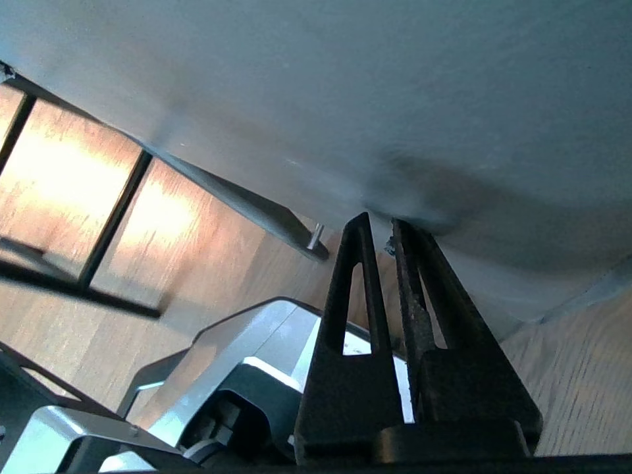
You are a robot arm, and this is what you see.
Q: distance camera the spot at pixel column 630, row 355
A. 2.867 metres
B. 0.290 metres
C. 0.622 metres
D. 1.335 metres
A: C
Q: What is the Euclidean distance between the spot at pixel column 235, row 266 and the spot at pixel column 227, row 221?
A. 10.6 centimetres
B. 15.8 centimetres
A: A
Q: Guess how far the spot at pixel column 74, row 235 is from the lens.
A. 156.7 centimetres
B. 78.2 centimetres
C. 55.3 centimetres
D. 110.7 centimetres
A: D
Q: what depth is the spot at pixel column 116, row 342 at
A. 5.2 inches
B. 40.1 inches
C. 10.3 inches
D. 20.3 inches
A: B
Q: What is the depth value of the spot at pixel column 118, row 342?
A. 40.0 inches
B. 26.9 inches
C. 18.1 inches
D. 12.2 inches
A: A
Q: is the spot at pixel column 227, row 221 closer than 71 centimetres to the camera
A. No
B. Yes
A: A
